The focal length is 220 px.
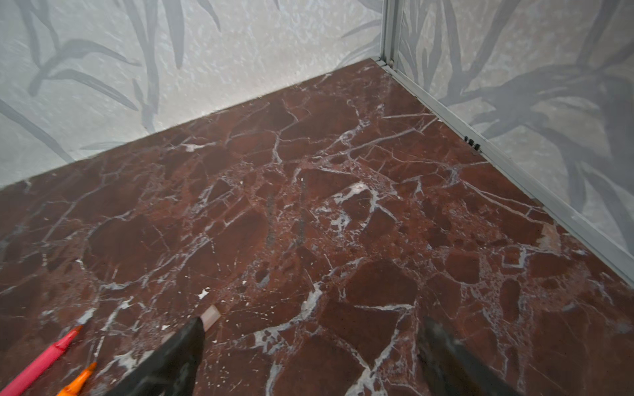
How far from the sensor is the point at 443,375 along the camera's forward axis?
0.08 metres

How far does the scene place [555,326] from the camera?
20.3 centimetres

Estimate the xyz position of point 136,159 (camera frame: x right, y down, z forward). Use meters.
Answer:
(-0.376, -0.075, 0.451)

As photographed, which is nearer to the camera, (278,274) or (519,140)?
(278,274)

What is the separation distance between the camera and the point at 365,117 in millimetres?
412

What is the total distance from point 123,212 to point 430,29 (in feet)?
2.10

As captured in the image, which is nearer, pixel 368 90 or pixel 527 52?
pixel 527 52

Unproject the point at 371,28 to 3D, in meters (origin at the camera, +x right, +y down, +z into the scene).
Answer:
(0.126, -0.369, 0.530)

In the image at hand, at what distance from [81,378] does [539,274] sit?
47.6 centimetres

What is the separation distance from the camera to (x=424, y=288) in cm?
23.5

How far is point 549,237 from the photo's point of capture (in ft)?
0.81

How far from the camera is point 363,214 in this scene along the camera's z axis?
0.30 metres

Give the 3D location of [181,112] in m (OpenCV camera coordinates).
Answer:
(-0.324, -0.190, 0.524)

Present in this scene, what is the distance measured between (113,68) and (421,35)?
624mm

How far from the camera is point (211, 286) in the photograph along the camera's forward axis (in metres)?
0.27

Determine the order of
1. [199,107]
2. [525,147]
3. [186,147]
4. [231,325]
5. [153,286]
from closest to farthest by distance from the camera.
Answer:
[231,325]
[153,286]
[525,147]
[186,147]
[199,107]

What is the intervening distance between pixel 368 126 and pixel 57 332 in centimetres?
51.1

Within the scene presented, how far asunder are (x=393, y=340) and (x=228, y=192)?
29.0 centimetres

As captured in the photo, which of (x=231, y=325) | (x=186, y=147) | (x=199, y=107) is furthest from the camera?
(x=199, y=107)

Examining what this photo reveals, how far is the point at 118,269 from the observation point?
0.30 m

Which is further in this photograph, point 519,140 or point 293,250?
point 519,140

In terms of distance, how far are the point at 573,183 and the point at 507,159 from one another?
0.286 feet

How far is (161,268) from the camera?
294mm
